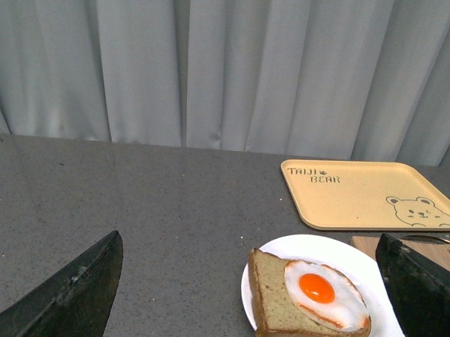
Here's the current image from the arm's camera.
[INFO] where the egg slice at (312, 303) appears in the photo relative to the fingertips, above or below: Below.
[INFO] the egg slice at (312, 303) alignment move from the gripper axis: 9.6 centimeters to the right, then 22.3 centimeters down.
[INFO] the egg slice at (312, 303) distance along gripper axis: 15.3 centimeters.
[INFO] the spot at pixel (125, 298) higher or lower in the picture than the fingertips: Lower.
